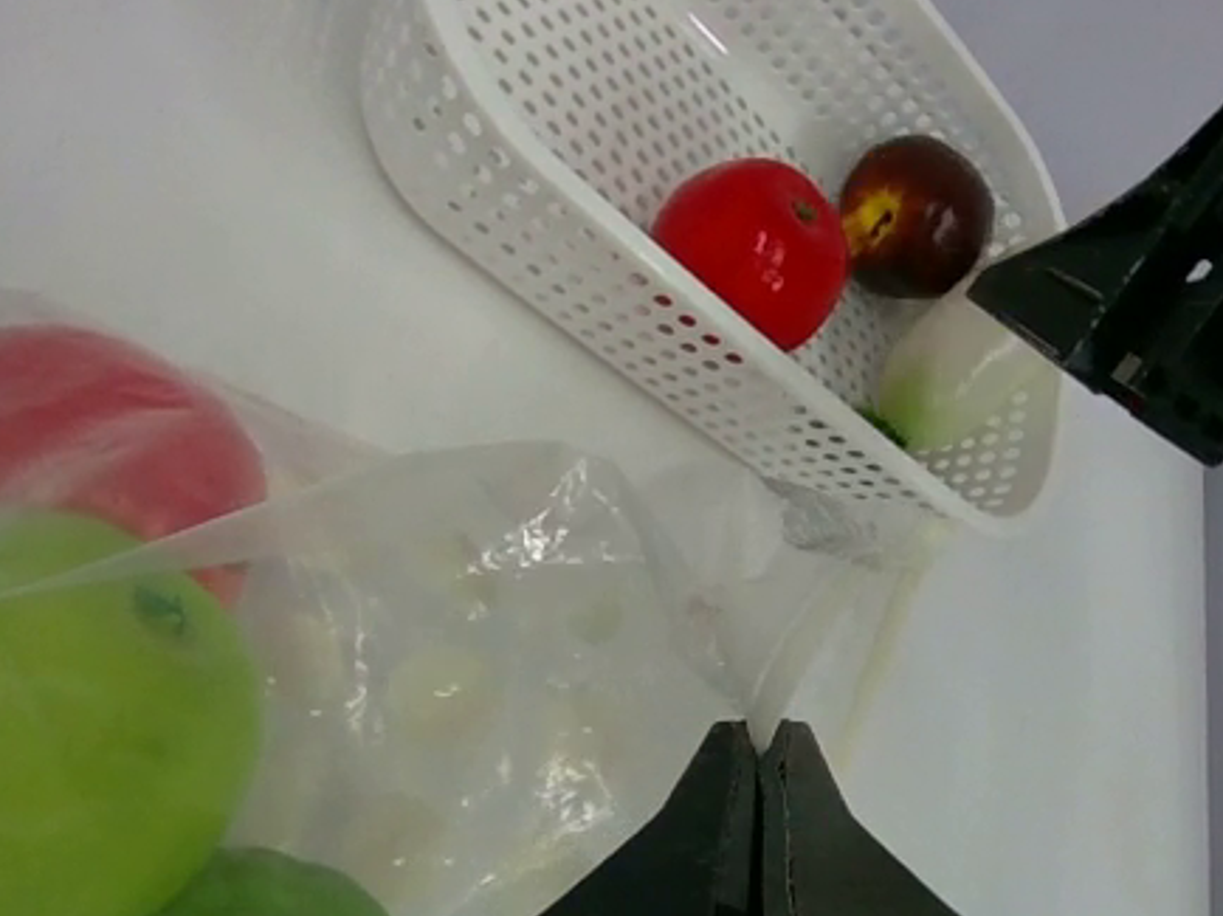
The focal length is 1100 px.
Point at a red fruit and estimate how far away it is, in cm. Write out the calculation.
Position in the image: (748, 226)
Edges: (695, 177), (835, 300)
Apparent size = √((835 - 695)² + (300 - 177)²) = 186 px
Physical size ≈ 7.2 cm
Depth = focal length × physical size / apparent size = 1100 × 7.2 / 186 = 42.6 cm
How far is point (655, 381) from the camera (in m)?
0.427
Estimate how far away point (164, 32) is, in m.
0.331
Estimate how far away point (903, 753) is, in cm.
53.1
